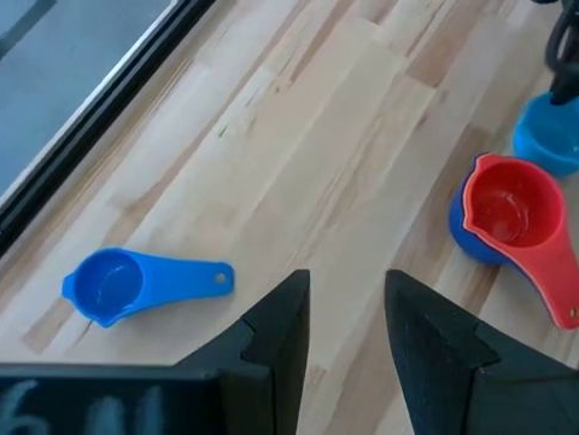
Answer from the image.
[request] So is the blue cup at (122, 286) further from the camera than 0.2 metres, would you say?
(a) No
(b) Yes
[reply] (b) Yes
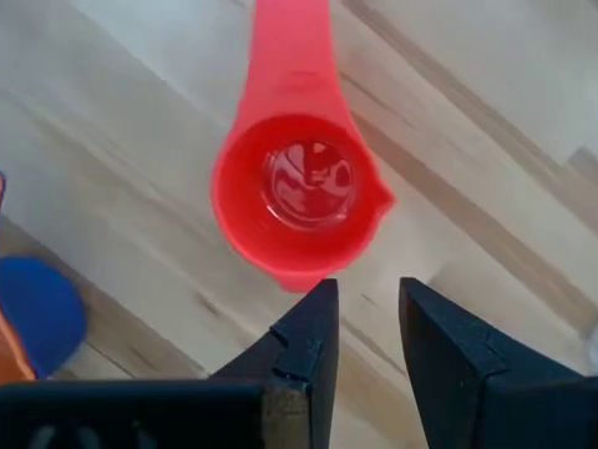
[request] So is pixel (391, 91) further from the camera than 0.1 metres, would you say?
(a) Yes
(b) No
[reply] (a) Yes
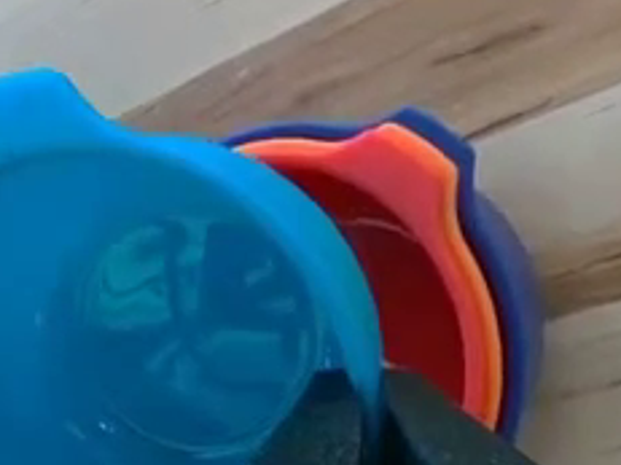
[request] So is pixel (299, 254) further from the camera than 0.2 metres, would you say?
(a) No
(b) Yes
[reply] (a) No
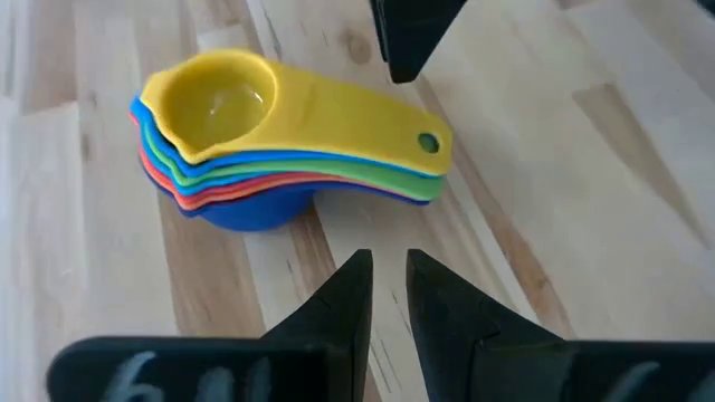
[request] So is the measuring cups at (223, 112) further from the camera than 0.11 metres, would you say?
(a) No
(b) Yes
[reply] (b) Yes
